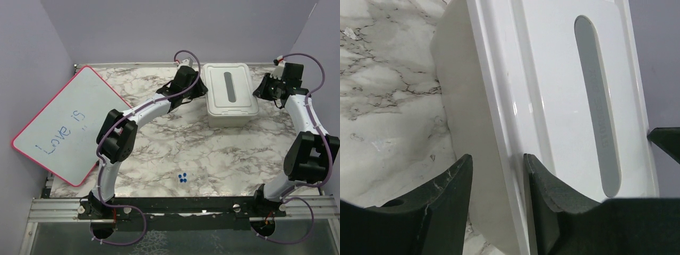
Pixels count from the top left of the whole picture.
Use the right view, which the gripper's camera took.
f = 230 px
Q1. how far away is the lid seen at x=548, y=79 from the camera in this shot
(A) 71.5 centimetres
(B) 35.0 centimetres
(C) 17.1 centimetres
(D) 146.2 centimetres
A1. C

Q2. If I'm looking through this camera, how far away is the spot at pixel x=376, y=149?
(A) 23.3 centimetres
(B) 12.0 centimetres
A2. A

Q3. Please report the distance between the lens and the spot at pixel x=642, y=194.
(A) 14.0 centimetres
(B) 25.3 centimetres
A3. B

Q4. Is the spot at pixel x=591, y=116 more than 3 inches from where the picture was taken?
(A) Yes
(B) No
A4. A

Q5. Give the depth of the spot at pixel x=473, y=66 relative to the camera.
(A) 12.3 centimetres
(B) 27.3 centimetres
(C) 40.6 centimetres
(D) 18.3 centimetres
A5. D

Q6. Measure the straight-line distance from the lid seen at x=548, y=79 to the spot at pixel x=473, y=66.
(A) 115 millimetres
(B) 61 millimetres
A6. B

